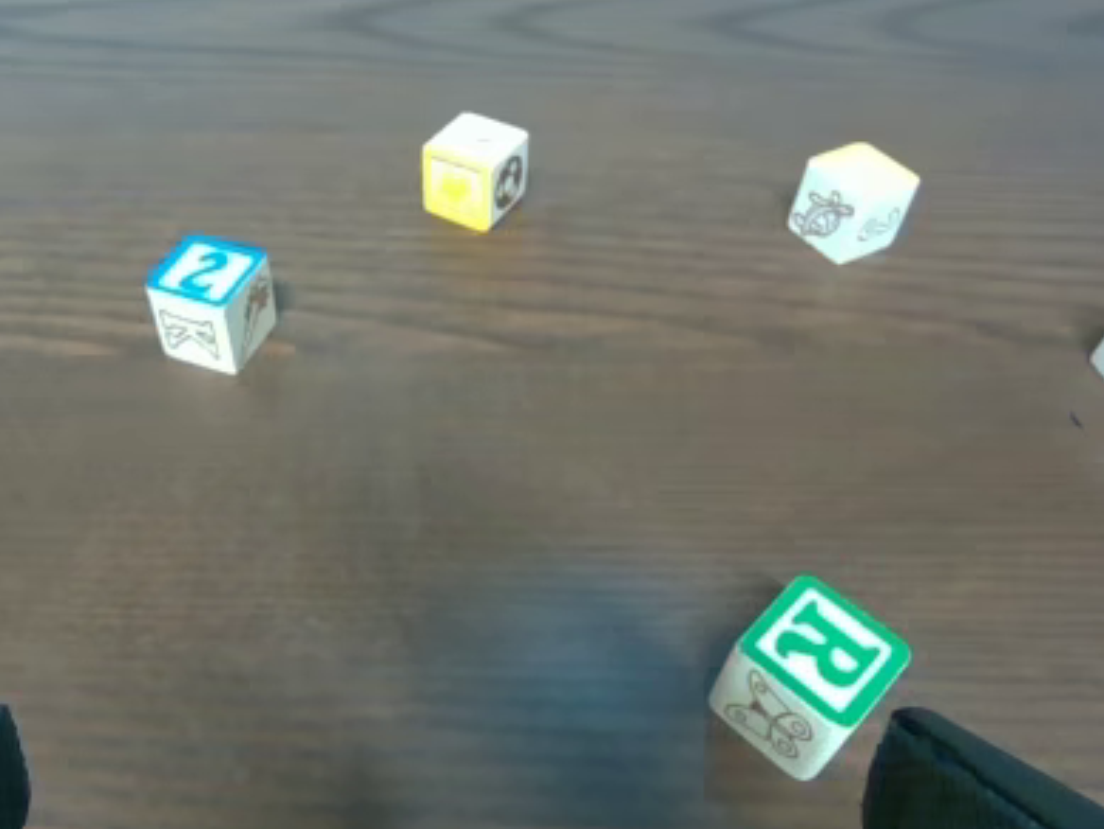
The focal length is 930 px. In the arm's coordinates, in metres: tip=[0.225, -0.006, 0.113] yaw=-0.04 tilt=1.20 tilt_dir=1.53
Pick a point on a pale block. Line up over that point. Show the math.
Pale block: pixel (858, 188)
Going straight down, the gripper lands: below the image
Gap right in the image ≈ 0.151 m
Gap up in the image ≈ 0.248 m
Image right, in the arm's axes = (cos(yaw), sin(yaw)) = (cos(-0.04), sin(-0.04)) = (0.999, -0.040)
Image up, in the arm's axes = (-sin(yaw), cos(yaw)) = (0.040, 0.999)
Move = gap right × image right + gap up × image up = 0.151 × (0.999, -0.040) + 0.248 × (0.040, 0.999) = (0.161, 0.242) m
Target = tip + move = (0.225, -0.006) + (0.161, 0.242) = (0.386, 0.236) m
Length of the move = √(0.161² + 0.242²) = 0.291 m
Lined up before moving (within 0.02 m)? 0.291 ≥ 0.02, so no
